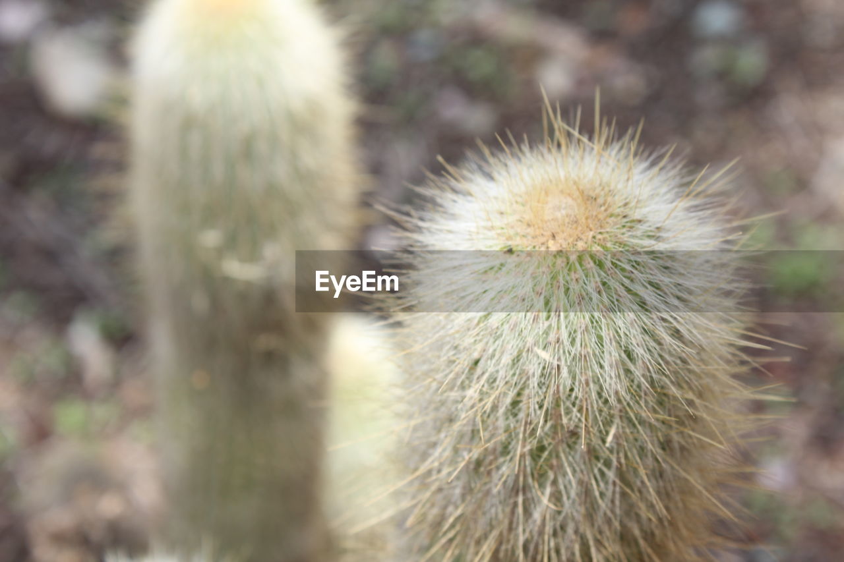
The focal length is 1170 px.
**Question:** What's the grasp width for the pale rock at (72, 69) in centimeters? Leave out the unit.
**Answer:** 3.2

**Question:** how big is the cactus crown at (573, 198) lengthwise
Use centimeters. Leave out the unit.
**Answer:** 5.1

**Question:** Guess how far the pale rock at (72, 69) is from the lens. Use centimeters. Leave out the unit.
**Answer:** 48.1

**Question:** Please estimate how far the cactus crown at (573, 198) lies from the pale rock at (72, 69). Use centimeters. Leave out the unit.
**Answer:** 33.6

